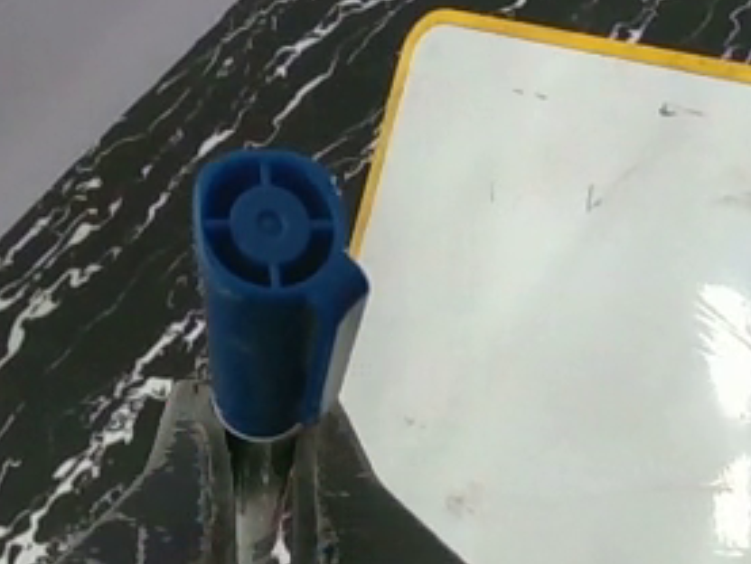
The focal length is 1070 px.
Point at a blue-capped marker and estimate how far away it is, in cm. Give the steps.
Location: (283, 283)
Edges: (204, 302), (366, 282)
Size in pixels = √((366 - 204)² + (302 - 282)²) = 163 px
Real size ≈ 1.3 cm
Depth = focal length × real size / size in pixels = 1070 × 1.3 / 163 = 8.5 cm
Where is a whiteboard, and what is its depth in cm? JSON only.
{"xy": [727, 332], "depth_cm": 33.2}
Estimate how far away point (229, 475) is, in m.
0.12
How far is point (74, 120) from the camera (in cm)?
82.2
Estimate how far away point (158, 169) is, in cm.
73.1
